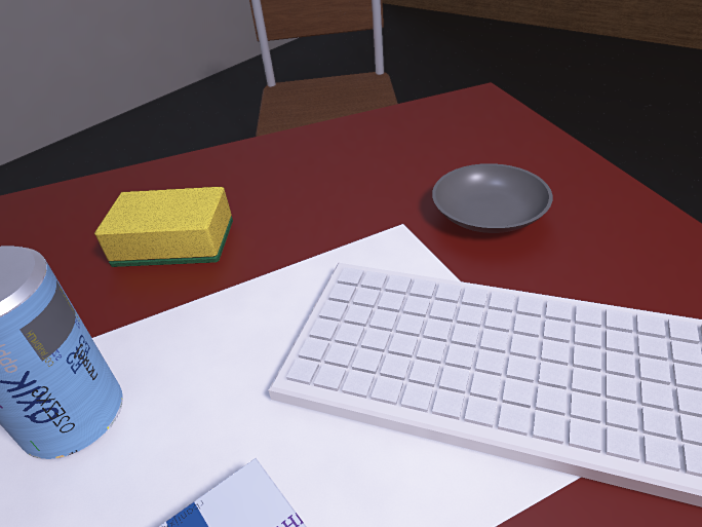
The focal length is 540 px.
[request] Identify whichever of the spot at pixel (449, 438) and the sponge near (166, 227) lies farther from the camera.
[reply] The sponge near (166, 227) is the more distant one.
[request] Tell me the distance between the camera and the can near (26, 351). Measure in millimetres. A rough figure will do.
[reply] About 280 mm from the camera.
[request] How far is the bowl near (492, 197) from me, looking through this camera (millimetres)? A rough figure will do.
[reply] It's roughly 503 mm from the lens.
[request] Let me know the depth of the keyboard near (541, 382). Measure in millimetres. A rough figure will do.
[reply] I'd say 327 mm.
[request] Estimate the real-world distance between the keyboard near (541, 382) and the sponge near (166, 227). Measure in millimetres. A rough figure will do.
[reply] Straight line: 314 mm.
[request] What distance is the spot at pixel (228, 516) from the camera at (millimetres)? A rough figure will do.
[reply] About 267 mm from the camera.
